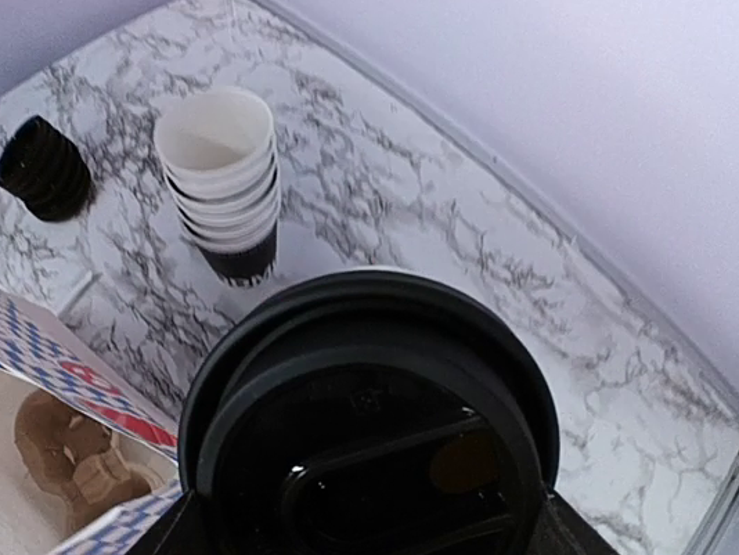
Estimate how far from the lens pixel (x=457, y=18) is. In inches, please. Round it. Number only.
20
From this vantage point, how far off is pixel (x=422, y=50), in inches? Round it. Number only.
23
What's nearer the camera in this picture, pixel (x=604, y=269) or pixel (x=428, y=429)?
pixel (x=428, y=429)
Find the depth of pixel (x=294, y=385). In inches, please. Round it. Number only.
4
